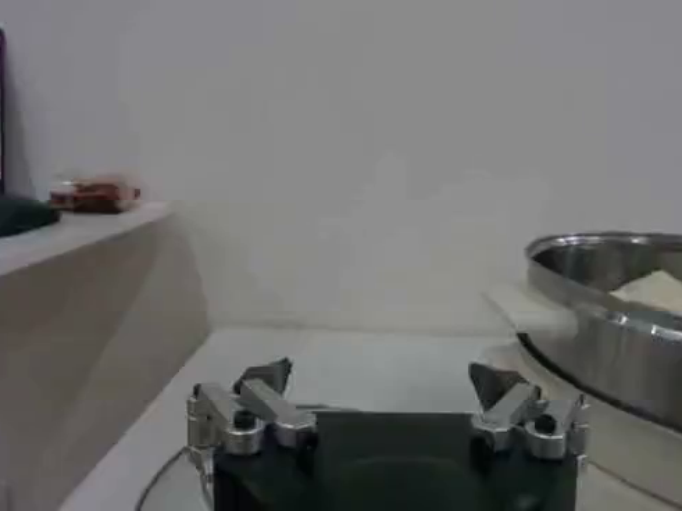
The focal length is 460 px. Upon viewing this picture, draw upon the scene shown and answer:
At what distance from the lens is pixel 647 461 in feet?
0.967

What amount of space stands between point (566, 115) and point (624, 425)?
494 mm

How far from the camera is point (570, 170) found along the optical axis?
670 mm

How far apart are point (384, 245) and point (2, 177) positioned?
1.998 ft

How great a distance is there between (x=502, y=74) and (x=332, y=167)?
11.07 inches

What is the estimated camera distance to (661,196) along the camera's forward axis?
26.11 inches

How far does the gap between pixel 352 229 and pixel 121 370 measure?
0.489 metres

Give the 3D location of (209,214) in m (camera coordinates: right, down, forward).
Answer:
(-0.212, -0.066, 0.749)

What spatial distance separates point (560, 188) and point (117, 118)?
69.2cm

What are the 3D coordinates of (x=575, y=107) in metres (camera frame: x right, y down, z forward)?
(0.341, -0.214, 0.648)

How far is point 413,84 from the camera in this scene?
0.666 metres

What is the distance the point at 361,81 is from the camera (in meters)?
0.673

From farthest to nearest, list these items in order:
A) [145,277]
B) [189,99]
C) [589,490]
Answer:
[145,277] → [189,99] → [589,490]

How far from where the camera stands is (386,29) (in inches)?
25.65

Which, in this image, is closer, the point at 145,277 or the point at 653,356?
the point at 653,356

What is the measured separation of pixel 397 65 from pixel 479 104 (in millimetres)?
133

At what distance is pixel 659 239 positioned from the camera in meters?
0.464

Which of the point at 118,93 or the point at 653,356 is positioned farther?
the point at 118,93

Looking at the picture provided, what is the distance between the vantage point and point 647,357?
0.918 feet

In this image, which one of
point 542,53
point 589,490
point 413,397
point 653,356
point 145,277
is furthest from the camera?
point 145,277

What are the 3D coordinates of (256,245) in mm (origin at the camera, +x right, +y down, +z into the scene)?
(-137, -17, 753)

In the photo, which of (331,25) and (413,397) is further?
(331,25)

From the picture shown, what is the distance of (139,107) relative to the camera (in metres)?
0.720
